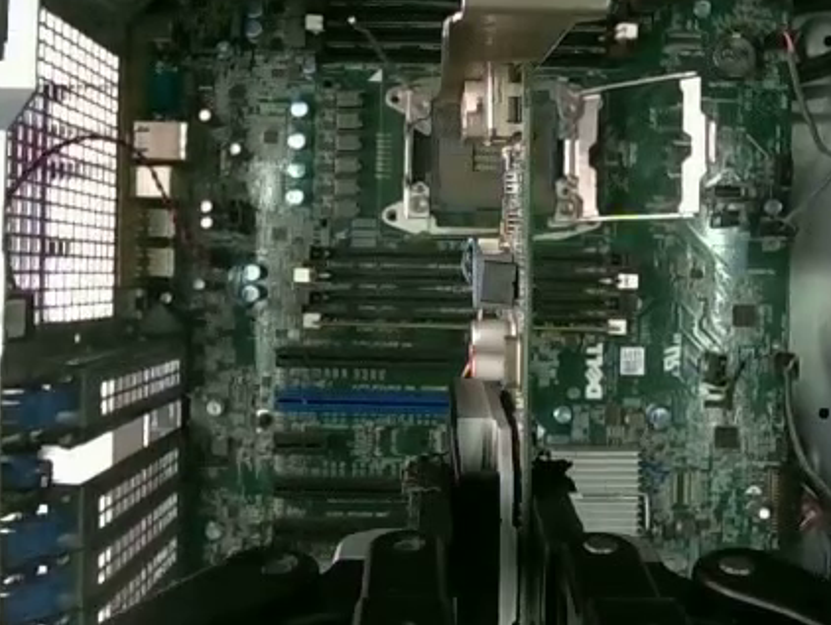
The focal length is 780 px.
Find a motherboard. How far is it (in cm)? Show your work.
Location: (327, 211)
Edges: (145, 256), (787, 269)
Apparent size = √((787 - 145)² + (269 - 256)²) = 642 px
Physical size ≈ 29.9 cm
Depth = focal length × physical size / apparent size = 780 × 29.9 / 642 = 36.3 cm
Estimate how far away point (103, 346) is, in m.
0.301
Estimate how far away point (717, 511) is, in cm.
36.5
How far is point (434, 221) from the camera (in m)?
0.367
